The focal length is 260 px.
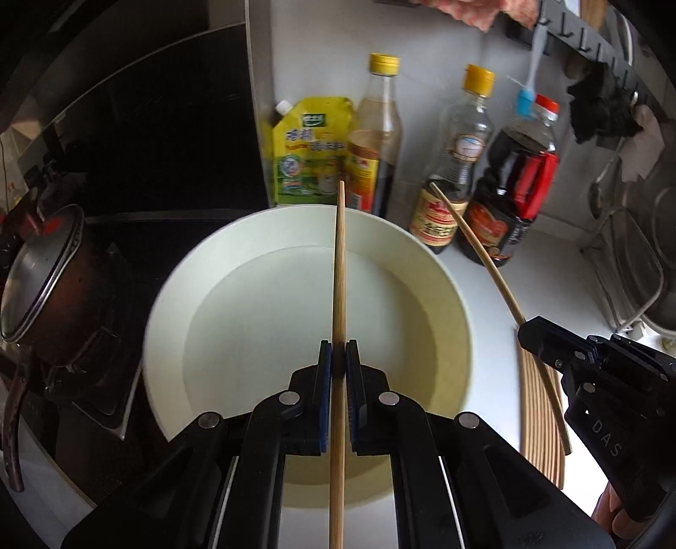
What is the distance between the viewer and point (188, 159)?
31.1 centimetres

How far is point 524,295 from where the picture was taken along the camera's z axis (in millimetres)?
322

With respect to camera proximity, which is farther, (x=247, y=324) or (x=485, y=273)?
(x=485, y=273)

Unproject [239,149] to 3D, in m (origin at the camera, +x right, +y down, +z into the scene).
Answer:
(-0.134, -0.181, 0.302)

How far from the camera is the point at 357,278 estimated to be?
0.297 metres

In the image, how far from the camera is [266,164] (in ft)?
1.107

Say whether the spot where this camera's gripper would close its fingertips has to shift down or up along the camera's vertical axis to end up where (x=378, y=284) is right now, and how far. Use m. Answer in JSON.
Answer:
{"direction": "up", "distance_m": 0.033}

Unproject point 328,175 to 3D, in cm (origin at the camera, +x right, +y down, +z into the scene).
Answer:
(-1.6, -16.5, 37.6)

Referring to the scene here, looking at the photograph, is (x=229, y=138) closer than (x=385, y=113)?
No

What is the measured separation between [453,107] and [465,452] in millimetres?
289

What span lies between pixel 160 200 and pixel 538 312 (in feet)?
2.170

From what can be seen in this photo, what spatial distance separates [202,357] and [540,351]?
0.935 ft

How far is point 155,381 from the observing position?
0.168 m

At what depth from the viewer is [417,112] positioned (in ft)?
1.021

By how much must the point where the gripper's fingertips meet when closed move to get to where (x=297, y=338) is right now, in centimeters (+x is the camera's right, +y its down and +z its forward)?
(-4.0, 2.1, 12.0)

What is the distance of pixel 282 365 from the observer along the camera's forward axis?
23.4 centimetres

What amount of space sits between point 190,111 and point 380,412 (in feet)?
1.257

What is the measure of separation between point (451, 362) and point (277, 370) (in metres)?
0.162

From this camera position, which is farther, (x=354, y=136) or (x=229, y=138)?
(x=229, y=138)

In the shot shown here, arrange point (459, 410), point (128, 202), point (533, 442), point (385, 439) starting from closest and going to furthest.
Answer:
point (385, 439), point (459, 410), point (533, 442), point (128, 202)

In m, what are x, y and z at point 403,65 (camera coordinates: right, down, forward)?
(0.089, -0.299, 0.255)

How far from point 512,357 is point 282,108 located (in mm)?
466

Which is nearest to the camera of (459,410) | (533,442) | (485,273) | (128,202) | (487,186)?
(459,410)

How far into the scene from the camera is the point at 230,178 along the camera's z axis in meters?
0.342

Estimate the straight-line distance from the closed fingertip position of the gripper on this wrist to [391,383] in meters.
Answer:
0.124

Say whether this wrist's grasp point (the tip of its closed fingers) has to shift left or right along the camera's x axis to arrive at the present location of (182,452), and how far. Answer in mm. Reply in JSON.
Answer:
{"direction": "left", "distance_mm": 41}

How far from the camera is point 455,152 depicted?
0.232 m
